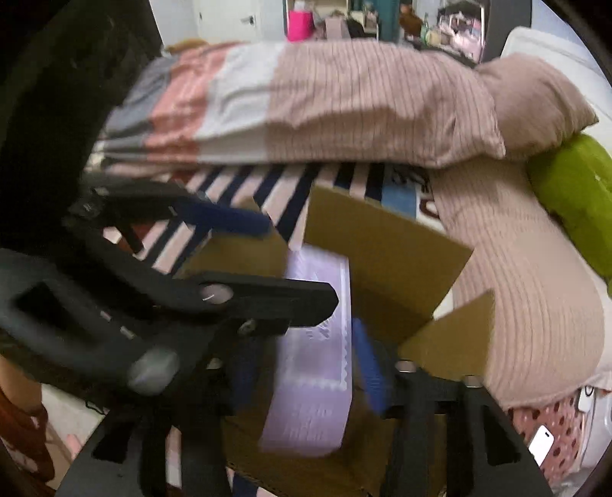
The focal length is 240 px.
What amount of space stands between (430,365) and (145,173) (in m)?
0.673

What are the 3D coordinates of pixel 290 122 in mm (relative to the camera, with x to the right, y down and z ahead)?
(-25, -246, 368)

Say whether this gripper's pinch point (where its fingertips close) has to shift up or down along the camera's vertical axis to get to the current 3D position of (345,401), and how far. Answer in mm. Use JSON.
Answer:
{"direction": "down", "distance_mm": 23}

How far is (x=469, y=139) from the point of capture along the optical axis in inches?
9.93

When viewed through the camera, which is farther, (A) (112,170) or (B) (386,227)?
(A) (112,170)

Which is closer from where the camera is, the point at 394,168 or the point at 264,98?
the point at 264,98

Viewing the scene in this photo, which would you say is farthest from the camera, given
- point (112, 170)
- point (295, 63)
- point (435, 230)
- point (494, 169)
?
point (112, 170)

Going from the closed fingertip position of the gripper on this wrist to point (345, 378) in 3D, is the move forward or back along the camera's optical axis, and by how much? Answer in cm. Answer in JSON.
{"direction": "back", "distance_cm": 4.1}

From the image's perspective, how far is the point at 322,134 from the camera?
376mm

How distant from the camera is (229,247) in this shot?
160mm

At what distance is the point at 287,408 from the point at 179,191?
12.1cm

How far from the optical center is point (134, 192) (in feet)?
0.290

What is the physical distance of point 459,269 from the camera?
148mm

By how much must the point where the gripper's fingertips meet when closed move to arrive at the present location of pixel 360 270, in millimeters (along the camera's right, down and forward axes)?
(45, -28, 64)

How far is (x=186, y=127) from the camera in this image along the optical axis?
41.9cm

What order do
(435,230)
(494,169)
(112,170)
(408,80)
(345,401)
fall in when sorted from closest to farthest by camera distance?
(345,401) < (435,230) < (408,80) < (494,169) < (112,170)

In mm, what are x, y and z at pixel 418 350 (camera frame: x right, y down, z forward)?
(100, 79, 179)

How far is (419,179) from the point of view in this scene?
433mm

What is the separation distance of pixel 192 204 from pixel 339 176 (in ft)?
1.261

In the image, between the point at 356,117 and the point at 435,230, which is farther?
the point at 356,117

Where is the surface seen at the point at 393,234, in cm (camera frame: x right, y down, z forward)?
(6.4, -1.9, 16.3)

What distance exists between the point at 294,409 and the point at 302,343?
2.7 centimetres

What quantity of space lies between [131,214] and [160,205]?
16 millimetres

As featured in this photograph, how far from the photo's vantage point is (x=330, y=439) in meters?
0.077

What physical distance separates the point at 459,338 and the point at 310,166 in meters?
0.438

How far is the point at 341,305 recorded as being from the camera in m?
0.103

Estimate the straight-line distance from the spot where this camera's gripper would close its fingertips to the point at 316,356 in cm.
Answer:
4.1
